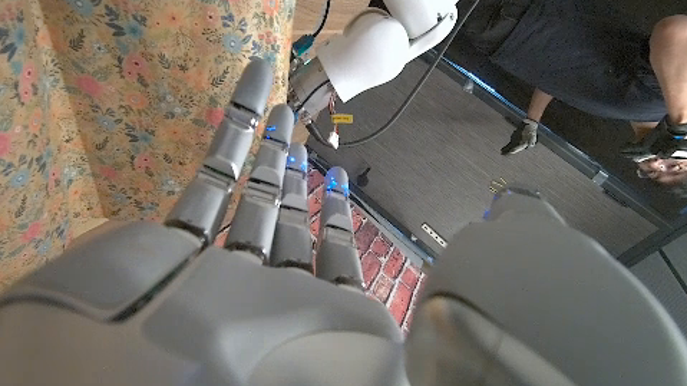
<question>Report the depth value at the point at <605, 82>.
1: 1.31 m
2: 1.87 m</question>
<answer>1</answer>
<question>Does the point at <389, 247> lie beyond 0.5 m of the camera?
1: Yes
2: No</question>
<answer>1</answer>
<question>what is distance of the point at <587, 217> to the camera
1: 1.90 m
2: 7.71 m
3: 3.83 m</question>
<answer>1</answer>
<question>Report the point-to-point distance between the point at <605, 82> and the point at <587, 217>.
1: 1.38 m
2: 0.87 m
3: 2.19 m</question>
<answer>2</answer>
